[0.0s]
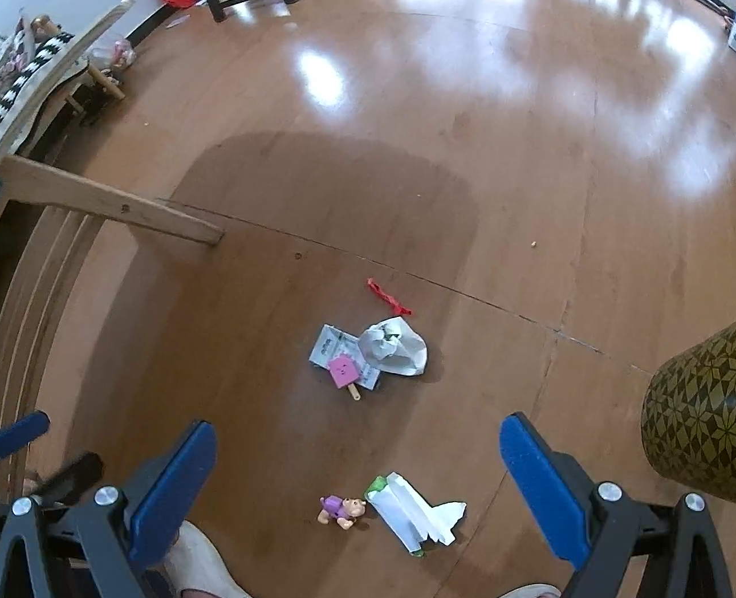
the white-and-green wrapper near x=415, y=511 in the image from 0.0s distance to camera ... 14.5 inches
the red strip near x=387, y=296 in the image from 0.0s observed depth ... 19.0 inches
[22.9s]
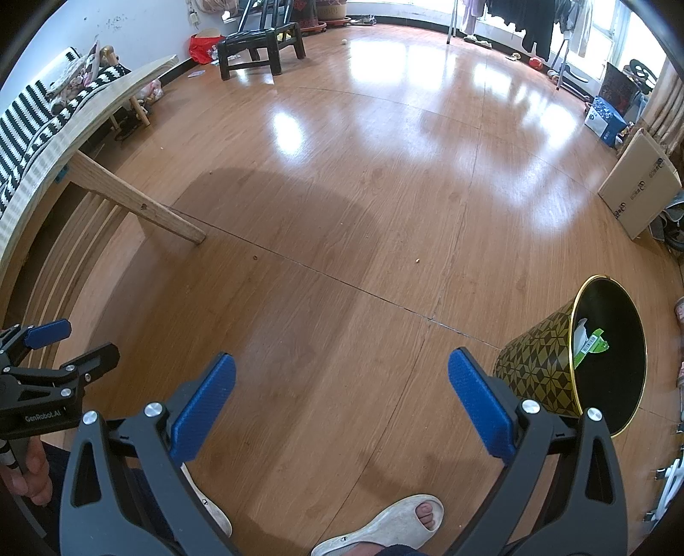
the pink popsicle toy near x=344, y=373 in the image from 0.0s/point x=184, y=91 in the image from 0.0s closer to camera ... The pink popsicle toy near x=344, y=373 in the image from 0.0s
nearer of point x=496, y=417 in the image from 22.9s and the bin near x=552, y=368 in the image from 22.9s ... Point x=496, y=417 in the image from 22.9s
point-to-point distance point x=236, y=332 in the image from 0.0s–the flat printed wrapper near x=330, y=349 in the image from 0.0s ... 6.6 inches
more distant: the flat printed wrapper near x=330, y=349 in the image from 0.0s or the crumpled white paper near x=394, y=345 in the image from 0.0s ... The flat printed wrapper
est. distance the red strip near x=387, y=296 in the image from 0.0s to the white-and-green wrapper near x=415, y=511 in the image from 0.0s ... 11.3 inches
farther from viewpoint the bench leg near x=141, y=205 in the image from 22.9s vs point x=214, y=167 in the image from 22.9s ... Point x=214, y=167 in the image from 22.9s
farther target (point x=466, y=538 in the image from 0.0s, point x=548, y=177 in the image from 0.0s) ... Point x=548, y=177 in the image from 0.0s
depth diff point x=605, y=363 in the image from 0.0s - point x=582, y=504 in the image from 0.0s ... 13.0 inches
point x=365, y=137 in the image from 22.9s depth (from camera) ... 29.3 inches
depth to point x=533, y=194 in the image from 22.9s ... 25.1 inches
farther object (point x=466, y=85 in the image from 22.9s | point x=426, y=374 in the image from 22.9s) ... Point x=466, y=85 in the image from 22.9s
